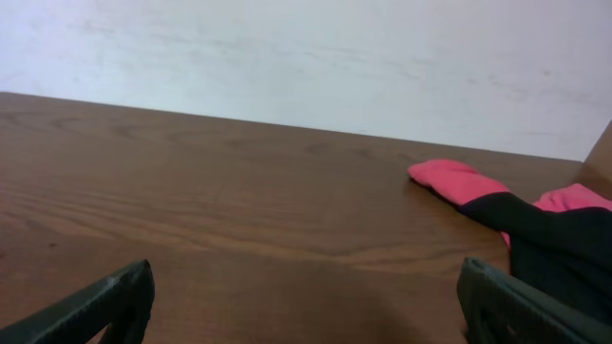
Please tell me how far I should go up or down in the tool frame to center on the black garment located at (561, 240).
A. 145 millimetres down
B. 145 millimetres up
A. 145 millimetres down

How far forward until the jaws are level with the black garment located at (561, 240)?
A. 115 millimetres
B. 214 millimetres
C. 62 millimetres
B. 214 millimetres

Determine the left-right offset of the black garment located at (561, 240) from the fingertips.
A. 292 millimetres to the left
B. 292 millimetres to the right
B. 292 millimetres to the right

